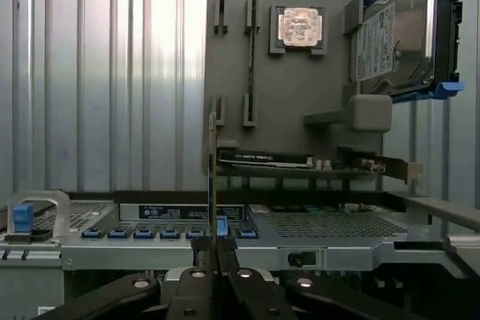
For my lab report, what is the width of the square silver processor chip located at <302, 23>? Tell me briefly.
About 4.6 centimetres, judging by the image.
From where this photo was taken, how far away is the blue bracket located at <445, 90>? Tell me briefly.
Roughly 24.7 centimetres from the viewpoint.
what depth is the square silver processor chip located at <302, 23> at
Tell me briefly.
About 39.1 centimetres from the camera.
